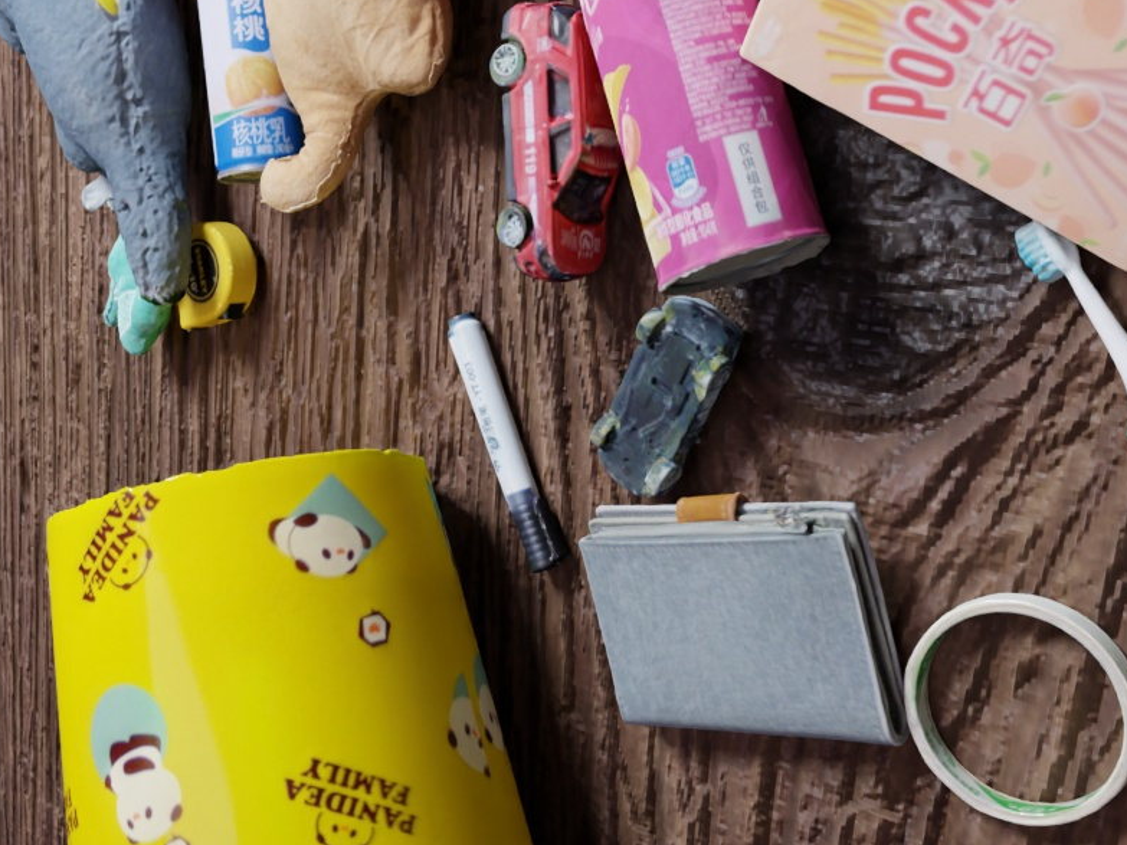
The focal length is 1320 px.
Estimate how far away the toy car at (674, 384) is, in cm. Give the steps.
Endpoints: (706, 301), (617, 483)
Actual span ≈ 8.7 cm
Apparent span = √((706 - 617)² + (483 - 301)²) = 203 px
Distance from the camera = focal length × actual span / apparent span = 1320 × 8.7 / 203 = 56.6 cm
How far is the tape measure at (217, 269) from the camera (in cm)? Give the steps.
Endpoints: (227, 222), (204, 328)
Actual span ≈ 6.2 cm
Apparent span = √((227 - 204)² + (328 - 222)²) = 108 px
Distance from the camera = focal length × actual span / apparent span = 1320 × 6.2 / 108 = 75.8 cm
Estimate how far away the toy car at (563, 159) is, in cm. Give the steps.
Endpoints: (551, 2), (563, 281)
Actual span ≈ 12.1 cm
Apparent span = √((563 - 551)² + (281 - 2)²) = 279 px
Distance from the camera = focal length × actual span / apparent span = 1320 × 12.1 / 279 = 57.2 cm
